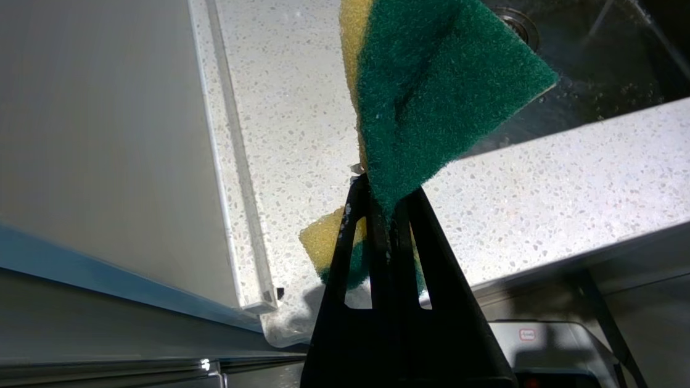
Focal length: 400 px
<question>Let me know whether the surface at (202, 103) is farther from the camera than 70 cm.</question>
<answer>No</answer>
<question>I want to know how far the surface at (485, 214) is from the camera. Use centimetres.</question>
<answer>31.1 cm</answer>
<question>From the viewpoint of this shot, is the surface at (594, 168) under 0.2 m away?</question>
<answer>No</answer>
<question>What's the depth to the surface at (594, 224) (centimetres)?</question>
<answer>30.4 cm</answer>
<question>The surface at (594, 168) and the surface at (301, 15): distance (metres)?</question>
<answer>0.308 m</answer>
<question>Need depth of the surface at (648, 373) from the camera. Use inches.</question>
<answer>32.8 in</answer>
